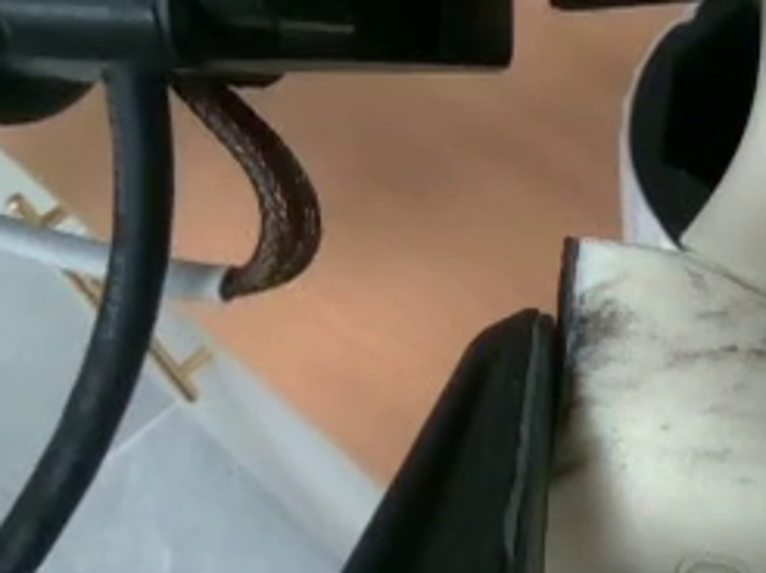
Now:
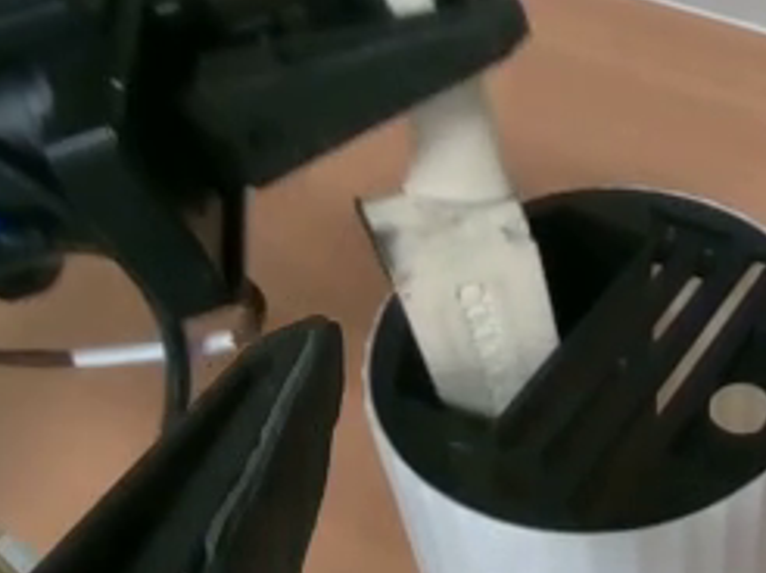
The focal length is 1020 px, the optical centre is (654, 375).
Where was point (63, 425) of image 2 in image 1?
[216, 188]
